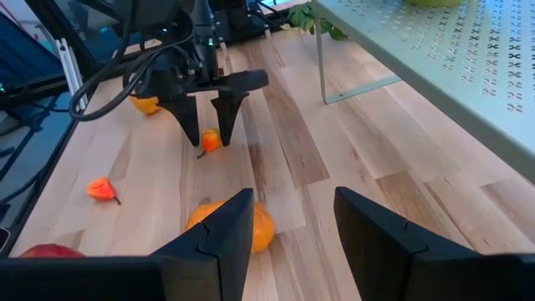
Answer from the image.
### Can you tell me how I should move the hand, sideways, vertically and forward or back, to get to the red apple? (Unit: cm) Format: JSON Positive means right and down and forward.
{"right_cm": -23.2, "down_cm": 12.5, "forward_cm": 11.2}

